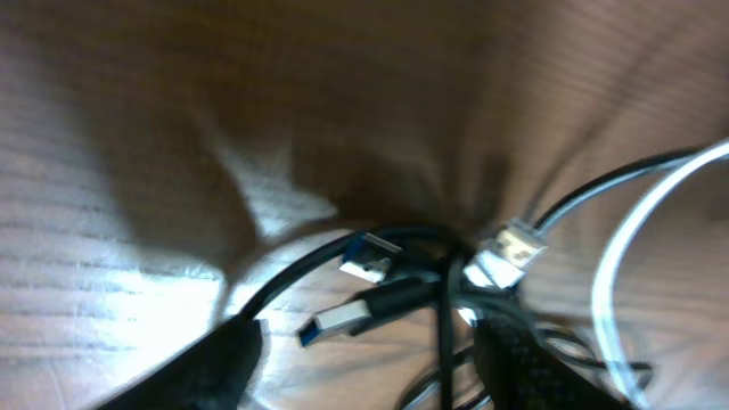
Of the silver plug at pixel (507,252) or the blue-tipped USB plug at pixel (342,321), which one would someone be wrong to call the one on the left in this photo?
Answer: The silver plug.
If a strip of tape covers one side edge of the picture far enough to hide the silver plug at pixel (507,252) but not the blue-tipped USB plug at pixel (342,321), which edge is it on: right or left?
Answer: Right.
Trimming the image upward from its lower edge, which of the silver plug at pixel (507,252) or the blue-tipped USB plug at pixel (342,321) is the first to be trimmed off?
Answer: The blue-tipped USB plug.
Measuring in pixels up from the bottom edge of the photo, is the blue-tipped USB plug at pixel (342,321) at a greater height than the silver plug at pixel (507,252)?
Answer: No.
